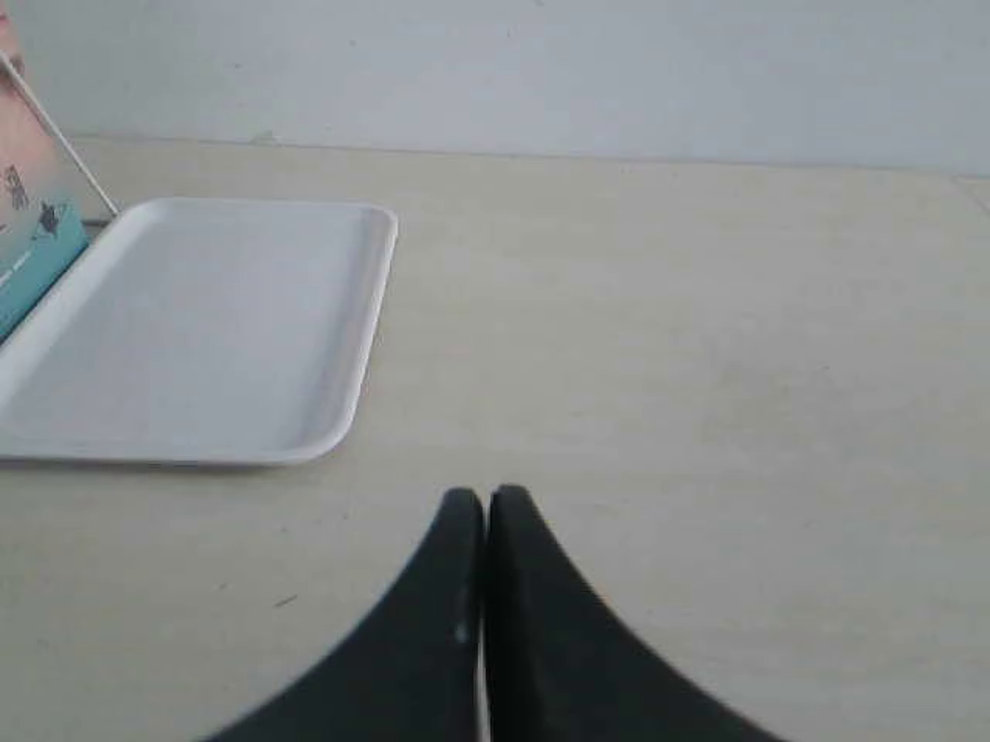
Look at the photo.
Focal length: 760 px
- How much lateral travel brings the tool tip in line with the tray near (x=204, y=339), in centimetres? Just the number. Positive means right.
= -16.2
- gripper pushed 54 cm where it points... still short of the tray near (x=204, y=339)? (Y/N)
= N
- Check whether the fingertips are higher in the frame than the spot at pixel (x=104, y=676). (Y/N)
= Y
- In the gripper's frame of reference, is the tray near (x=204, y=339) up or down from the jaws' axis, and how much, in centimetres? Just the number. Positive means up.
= -8.2
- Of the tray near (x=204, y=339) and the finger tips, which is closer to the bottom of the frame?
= the finger tips
